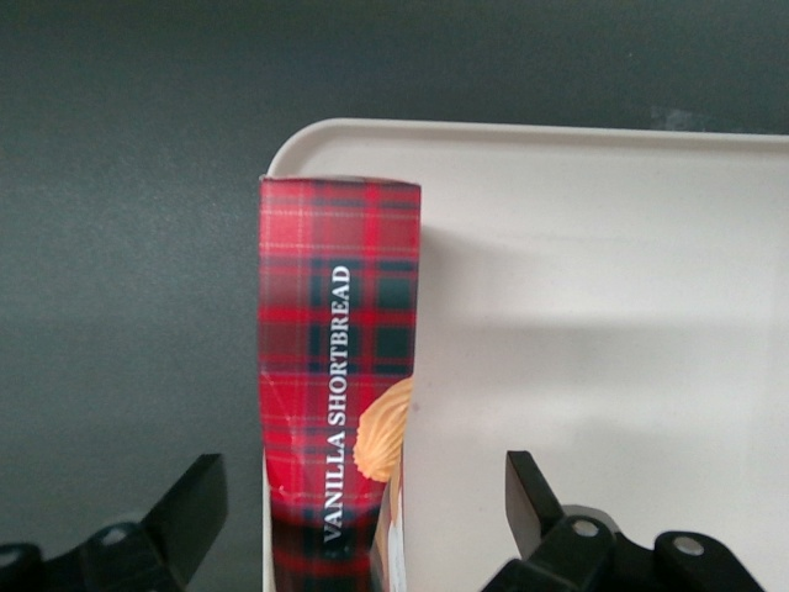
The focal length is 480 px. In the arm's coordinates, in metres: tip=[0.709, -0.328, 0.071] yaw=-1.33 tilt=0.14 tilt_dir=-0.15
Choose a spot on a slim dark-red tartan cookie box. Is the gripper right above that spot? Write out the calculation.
Slim dark-red tartan cookie box: pixel (339, 369)
Where the gripper would land: (362, 455)
Gap right in the image ≈ -0.004 m
Gap up in the image ≈ 0.037 m
Image right, in the arm's axes = (cos(yaw), sin(yaw)) = (cos(-1.33), sin(-1.33)) = (0.238, -0.971)
Image up, in the arm's axes = (-sin(yaw), cos(yaw)) = (0.971, 0.238)
Move = gap right × image right + gap up × image up = -0.004 × (0.238, -0.971) + 0.037 × (0.971, 0.238) = (0.035, 0.013) m
Target = tip + move = (0.709, -0.328) + (0.035, 0.013) = (0.744, -0.315) m
Length of the move = √(0.035² + 0.013²) = 0.037 m
Lined up (within 0.02 m)? 0.037 ≥ 0.02, so no
